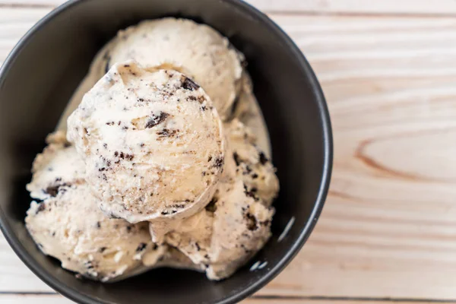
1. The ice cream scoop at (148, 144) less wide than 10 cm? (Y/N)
Y.
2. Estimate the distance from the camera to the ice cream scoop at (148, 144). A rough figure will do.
24 cm.
